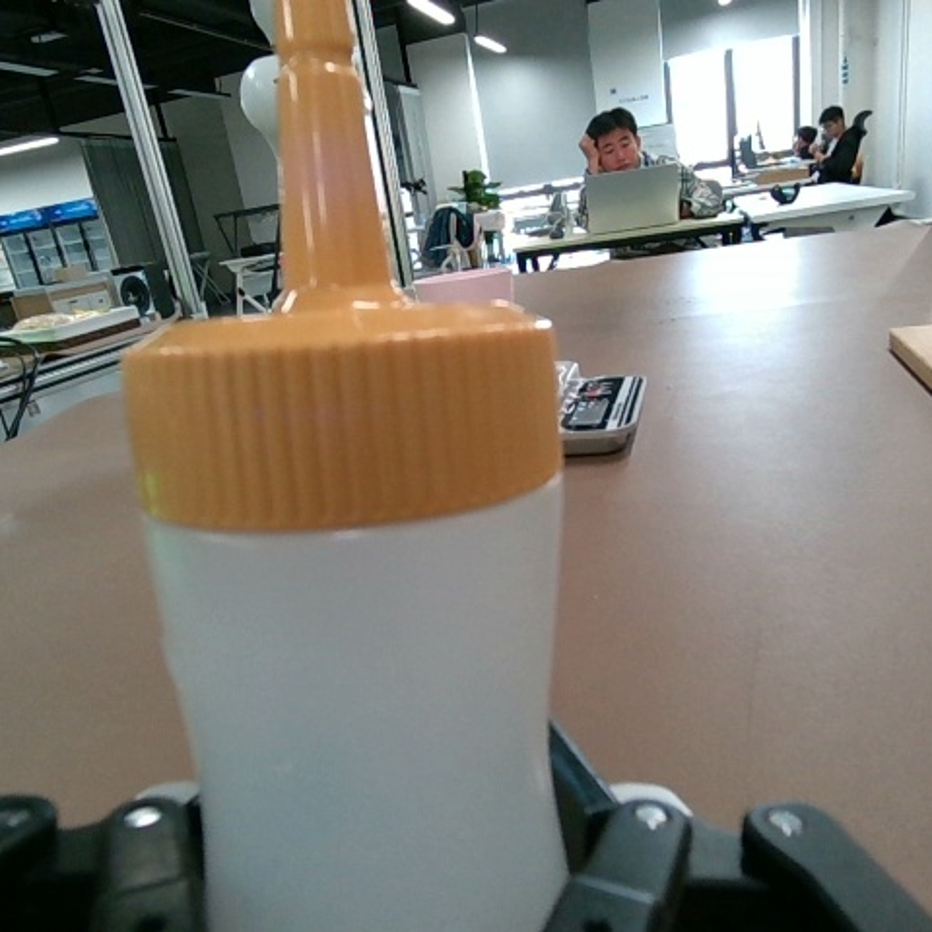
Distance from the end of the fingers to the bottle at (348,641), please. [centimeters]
9.7 centimeters

